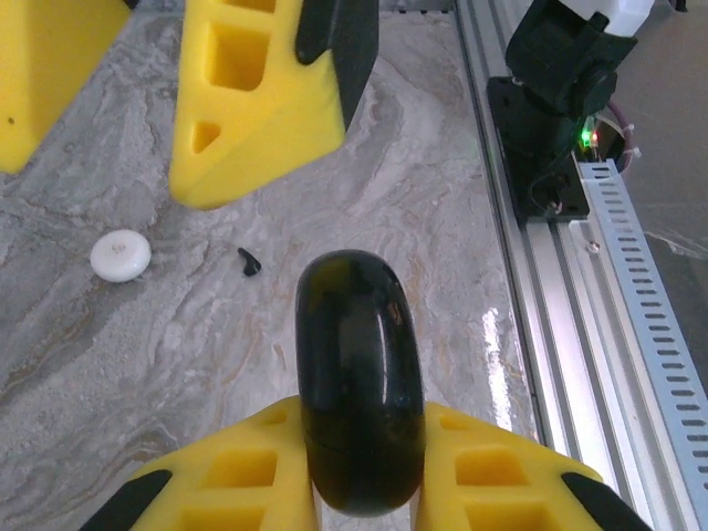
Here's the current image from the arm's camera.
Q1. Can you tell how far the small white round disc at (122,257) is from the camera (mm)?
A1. About 372 millimetres from the camera.

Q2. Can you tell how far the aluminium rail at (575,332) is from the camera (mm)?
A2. About 364 millimetres from the camera.

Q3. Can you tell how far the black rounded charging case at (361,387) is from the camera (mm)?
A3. About 61 millimetres from the camera.

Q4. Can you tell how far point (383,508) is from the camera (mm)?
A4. About 66 millimetres from the camera.

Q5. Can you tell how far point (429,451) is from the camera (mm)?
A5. About 67 millimetres from the camera.

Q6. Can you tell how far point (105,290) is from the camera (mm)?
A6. About 379 millimetres from the camera.

